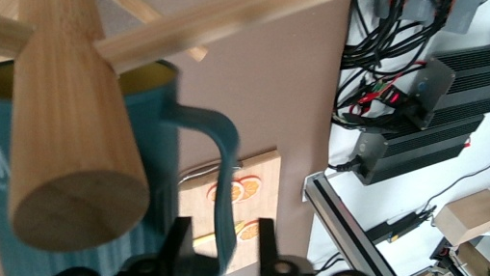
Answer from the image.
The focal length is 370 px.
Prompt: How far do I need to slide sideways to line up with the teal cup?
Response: left 2.1 centimetres

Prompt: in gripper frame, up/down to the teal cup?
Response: up 7.4 centimetres

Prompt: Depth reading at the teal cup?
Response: approximately 11.8 centimetres

